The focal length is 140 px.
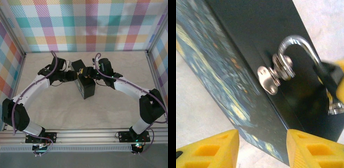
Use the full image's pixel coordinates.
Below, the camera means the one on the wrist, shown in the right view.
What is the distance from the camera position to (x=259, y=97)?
0.12 metres

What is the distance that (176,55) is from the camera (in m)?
0.23

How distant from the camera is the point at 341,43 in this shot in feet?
1.66

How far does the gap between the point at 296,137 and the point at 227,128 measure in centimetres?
21.9

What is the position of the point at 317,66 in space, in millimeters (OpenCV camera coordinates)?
(44, -14, 103)

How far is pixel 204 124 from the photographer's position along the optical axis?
0.814 feet

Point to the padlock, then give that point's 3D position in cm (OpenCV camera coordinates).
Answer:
(328, 75), at (4.6, -0.6, 9.1)

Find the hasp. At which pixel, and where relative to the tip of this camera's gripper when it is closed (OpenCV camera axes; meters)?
[274, 72], offset (0.010, -0.045, 0.021)

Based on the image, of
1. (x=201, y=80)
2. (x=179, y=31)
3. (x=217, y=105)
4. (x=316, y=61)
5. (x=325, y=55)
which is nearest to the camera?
(x=316, y=61)

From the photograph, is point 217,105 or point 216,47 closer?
point 216,47

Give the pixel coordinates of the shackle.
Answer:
(297, 43)

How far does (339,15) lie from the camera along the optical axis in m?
0.51

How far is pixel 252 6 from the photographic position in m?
0.11

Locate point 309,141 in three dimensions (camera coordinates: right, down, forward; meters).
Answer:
(0.026, 0.030, 0.071)

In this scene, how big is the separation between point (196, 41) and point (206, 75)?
62 millimetres

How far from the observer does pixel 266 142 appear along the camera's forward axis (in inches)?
7.16

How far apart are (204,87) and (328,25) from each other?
17.77 inches

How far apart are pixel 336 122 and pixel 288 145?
0.10 m

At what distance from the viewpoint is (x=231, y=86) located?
153 mm

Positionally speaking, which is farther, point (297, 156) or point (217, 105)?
point (217, 105)
